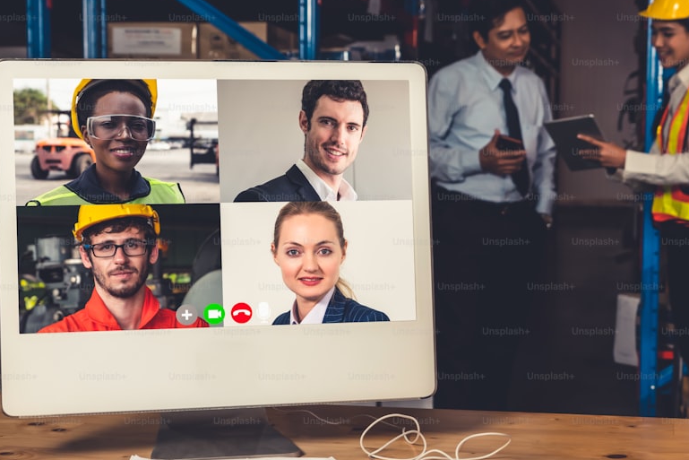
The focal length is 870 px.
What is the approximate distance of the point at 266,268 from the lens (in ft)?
3.87

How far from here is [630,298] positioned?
3517mm

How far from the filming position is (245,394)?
1185 mm

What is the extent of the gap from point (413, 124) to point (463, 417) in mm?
484

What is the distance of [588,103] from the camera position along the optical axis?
1215 centimetres

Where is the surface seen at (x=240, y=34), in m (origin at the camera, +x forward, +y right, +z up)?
(2.88, -0.34, 0.64)

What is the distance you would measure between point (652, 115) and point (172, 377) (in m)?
2.33

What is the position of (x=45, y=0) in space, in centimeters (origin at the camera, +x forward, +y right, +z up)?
(269, -91, 69)

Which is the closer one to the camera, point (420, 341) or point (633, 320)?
point (420, 341)

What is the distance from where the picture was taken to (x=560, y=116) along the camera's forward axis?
1175 cm

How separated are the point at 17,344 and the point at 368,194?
20.0 inches

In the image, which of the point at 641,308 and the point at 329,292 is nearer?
the point at 329,292

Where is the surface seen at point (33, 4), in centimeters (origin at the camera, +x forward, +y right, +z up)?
(267, -93, 68)

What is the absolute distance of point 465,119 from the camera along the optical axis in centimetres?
327

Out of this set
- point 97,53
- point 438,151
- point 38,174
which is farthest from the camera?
point 438,151

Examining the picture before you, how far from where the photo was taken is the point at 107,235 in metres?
1.16

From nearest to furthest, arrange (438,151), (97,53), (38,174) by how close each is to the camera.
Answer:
(38,174) → (97,53) → (438,151)

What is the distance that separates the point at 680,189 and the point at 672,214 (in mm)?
87

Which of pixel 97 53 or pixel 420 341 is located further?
pixel 97 53

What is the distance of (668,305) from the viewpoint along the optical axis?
3522 millimetres

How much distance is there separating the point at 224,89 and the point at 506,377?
2500 mm

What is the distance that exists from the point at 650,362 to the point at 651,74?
1012 mm

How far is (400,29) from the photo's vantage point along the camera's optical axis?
156 inches
